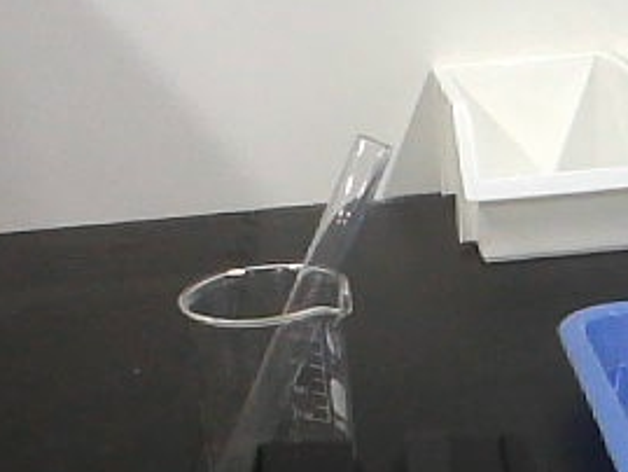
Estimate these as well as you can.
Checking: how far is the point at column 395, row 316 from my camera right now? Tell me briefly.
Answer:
742 mm, roughly.
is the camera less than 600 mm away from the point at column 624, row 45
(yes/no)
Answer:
No
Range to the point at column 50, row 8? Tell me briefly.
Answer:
About 975 mm.
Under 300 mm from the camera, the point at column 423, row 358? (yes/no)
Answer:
No
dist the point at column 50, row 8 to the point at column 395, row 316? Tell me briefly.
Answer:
My estimate is 432 mm.
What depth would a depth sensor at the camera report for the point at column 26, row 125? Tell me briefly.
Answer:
Its depth is about 1005 mm.
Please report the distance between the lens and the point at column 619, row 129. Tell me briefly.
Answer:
It's 888 mm away.
